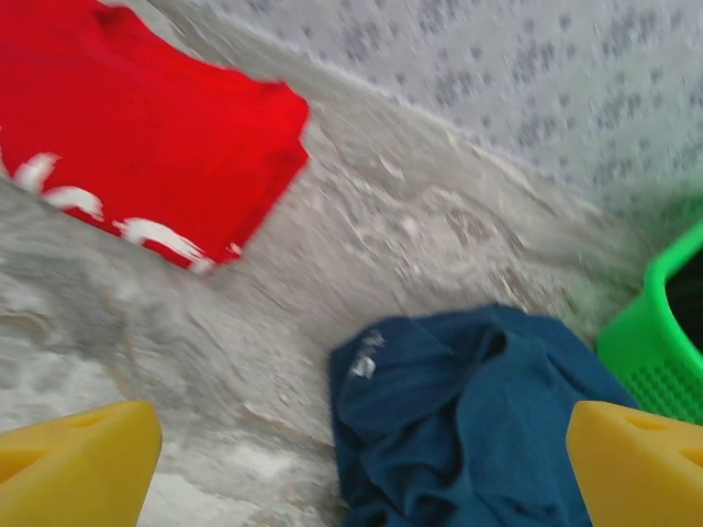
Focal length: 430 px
Operator: How far laterally do the gripper fingers have to travel to be aligned with the navy t-shirt at <483, 428>?
Robot: Right by 66mm
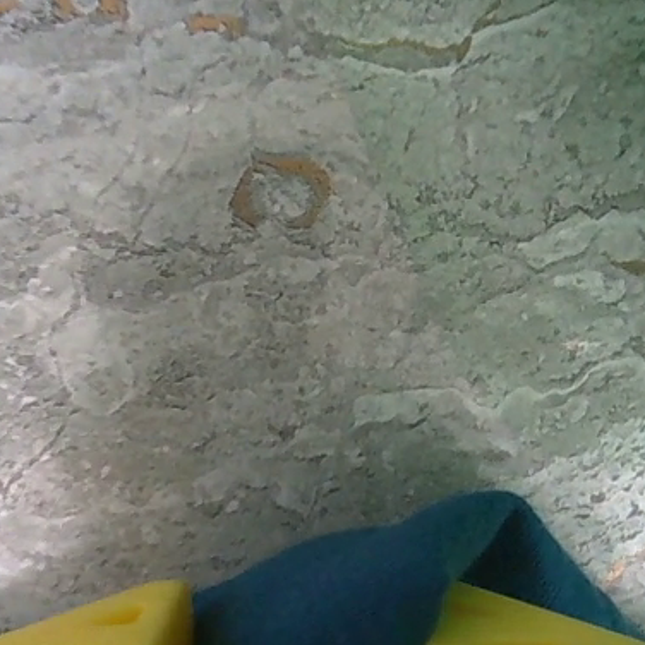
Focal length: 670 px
Operator: How far laterally do the gripper fingers have to travel to be aligned with the navy cloth at <484, 542>?
Robot: Right by 26mm
